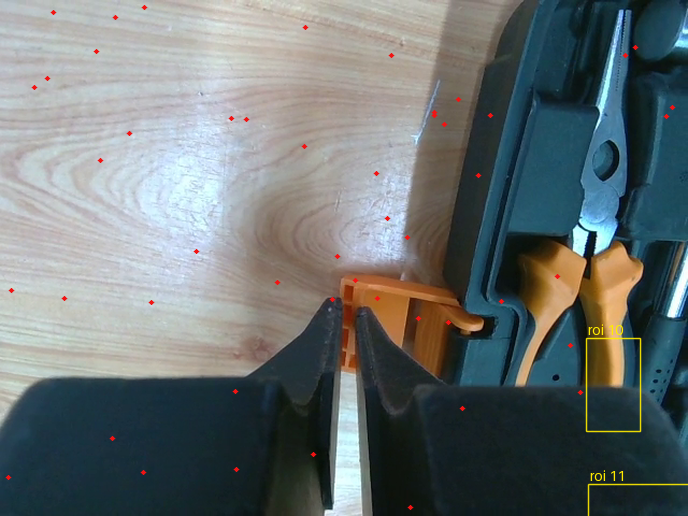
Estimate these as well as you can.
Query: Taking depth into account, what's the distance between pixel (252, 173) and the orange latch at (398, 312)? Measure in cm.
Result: 7.0
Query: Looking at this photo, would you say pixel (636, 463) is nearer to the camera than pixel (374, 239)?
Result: Yep
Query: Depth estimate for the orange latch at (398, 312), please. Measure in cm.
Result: 15.2
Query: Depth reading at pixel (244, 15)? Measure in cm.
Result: 12.3
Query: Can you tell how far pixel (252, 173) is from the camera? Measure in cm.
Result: 13.8
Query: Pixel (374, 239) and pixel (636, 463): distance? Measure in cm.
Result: 12.4
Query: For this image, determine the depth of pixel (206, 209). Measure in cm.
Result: 13.9
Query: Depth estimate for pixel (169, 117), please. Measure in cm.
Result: 12.8
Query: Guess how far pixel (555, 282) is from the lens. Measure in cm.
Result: 13.8
